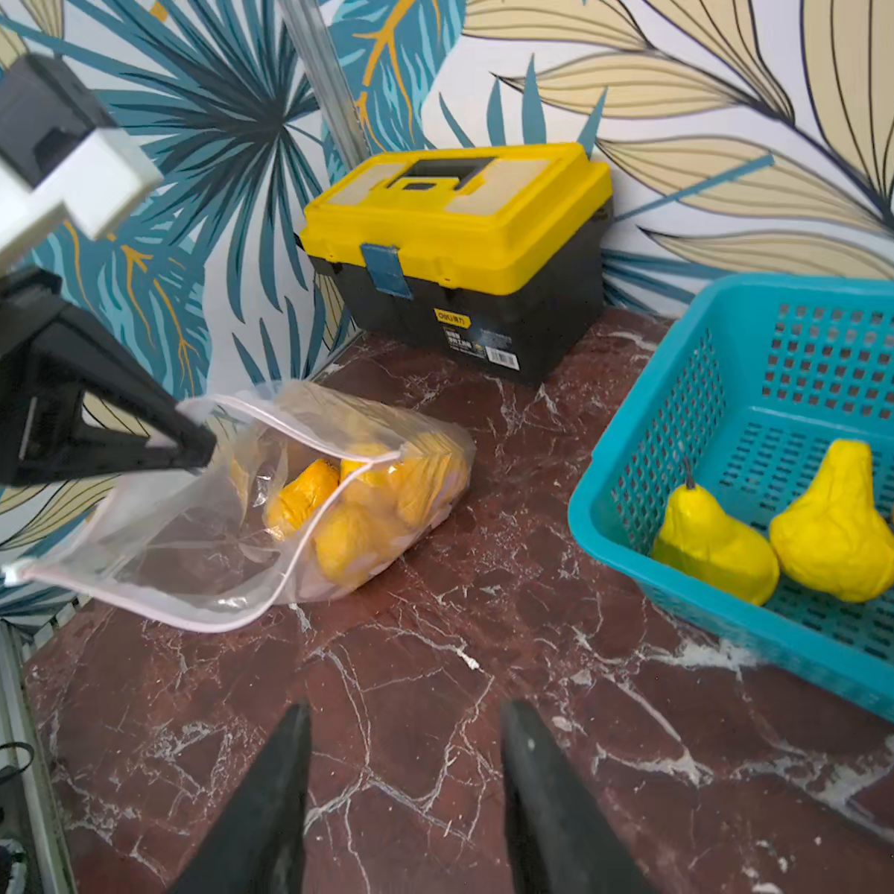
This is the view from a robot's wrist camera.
If a tool sits on the right side of the pear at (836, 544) in the camera's view and pushes it sideways, will the pear move away from the gripper?
No
Which way should the pear slide to get closer to the centre of the photo, right or left?
Left
